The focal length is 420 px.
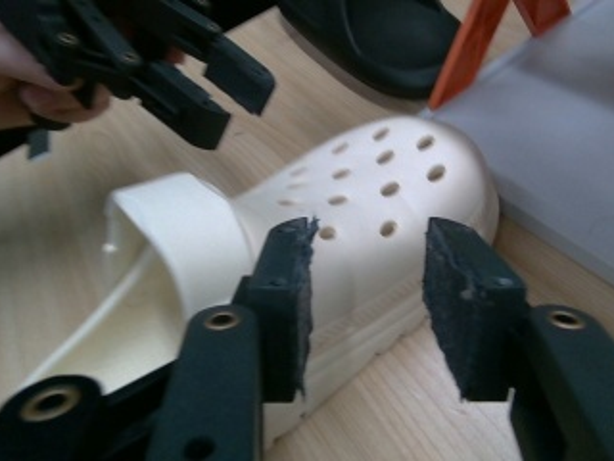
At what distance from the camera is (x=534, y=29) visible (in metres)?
0.29

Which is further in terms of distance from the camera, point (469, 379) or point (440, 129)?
point (440, 129)

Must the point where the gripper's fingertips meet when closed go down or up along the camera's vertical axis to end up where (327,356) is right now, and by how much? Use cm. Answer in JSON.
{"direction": "down", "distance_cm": 4.9}

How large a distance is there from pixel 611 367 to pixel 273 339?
2.08 inches

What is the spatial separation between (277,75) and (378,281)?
0.26 metres

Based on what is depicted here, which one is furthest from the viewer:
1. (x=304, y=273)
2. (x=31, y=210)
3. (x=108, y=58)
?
(x=31, y=210)

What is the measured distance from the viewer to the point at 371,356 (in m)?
0.20

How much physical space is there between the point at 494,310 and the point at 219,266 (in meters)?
0.11

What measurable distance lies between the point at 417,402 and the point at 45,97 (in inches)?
9.54

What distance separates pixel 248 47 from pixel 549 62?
0.911ft

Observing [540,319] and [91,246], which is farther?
[91,246]

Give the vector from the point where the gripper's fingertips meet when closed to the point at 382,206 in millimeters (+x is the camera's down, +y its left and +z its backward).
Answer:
(-17, -16, -67)

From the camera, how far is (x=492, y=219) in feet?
0.66

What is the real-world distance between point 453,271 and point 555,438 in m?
0.03

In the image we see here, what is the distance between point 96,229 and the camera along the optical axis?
317 millimetres

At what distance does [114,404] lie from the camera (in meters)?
0.06

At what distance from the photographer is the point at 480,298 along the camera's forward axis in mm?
71

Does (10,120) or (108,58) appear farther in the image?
(10,120)

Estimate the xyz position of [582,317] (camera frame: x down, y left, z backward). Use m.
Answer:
(0.015, -0.047, -0.067)

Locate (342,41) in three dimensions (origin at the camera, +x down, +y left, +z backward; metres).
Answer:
(-0.149, -0.029, -0.327)

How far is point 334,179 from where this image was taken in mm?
193

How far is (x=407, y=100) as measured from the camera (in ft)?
1.02

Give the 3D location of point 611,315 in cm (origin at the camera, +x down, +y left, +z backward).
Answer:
(4.0, -14.1, -18.3)

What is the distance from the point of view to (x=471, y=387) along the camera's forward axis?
7.7cm

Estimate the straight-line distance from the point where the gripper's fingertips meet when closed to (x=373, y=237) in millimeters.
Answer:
63

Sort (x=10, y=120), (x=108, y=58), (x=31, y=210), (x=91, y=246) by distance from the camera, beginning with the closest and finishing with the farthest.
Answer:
(x=108, y=58) → (x=10, y=120) → (x=91, y=246) → (x=31, y=210)

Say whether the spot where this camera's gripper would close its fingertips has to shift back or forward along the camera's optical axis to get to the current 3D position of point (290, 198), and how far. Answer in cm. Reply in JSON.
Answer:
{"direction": "forward", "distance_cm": 7.8}
